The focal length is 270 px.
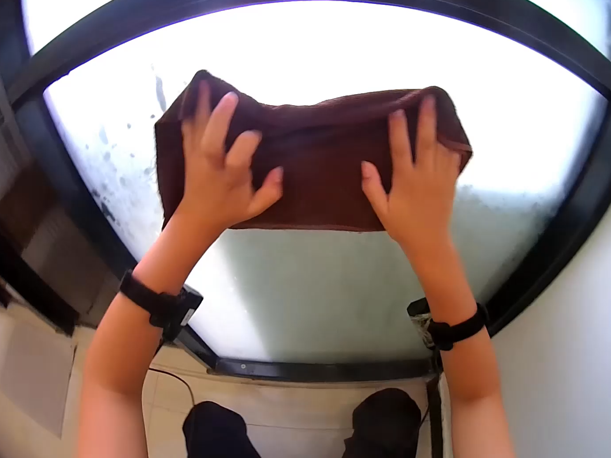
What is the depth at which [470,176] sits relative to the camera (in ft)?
0.859

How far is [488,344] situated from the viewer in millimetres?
247

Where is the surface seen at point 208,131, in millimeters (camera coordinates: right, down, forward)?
(-72, -74, 184)

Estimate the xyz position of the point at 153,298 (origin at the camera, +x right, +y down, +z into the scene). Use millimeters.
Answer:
(-148, 66, 228)

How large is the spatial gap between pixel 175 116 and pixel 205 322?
641 millimetres

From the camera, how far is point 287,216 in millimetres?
294

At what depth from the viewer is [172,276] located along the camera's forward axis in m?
0.240

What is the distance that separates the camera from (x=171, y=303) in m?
0.256

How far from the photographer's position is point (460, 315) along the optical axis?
0.831ft

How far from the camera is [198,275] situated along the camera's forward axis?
2.106 ft

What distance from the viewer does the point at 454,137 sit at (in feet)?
0.676

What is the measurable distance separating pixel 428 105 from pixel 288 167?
0.142 m

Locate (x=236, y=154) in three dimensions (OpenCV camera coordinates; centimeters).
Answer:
(-5.2, -5.7, 19.7)

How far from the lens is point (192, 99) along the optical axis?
0.198 meters
